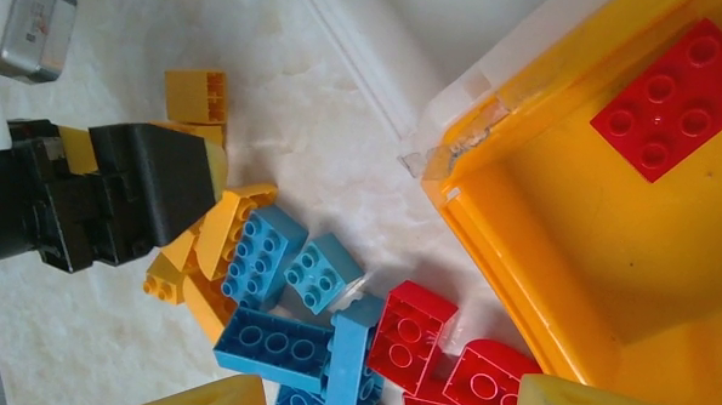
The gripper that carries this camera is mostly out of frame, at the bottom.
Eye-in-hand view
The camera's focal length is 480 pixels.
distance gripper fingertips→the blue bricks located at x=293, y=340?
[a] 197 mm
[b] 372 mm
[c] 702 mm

a

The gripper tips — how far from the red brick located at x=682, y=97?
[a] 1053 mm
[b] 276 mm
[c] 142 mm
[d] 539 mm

c

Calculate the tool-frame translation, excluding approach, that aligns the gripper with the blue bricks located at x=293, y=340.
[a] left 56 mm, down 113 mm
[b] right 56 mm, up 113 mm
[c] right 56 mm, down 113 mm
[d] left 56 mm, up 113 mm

a

